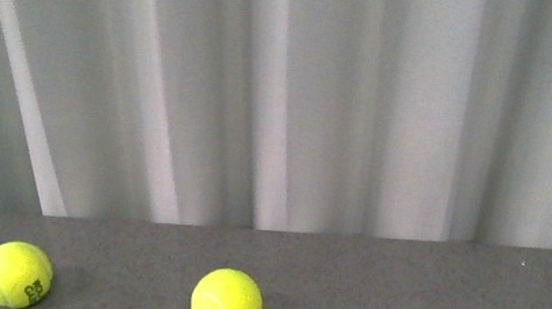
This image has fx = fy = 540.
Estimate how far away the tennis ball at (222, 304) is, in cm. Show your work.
Actual span: about 6.6 cm
Endpoints: (191, 304), (262, 304)
Apparent span = 262 - 191 = 71 px
Depth = focal length * actual span / apparent span = 540 * 6.6 / 71 = 50.2 cm
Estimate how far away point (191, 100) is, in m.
0.640
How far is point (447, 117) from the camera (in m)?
0.614
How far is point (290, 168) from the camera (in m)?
0.663
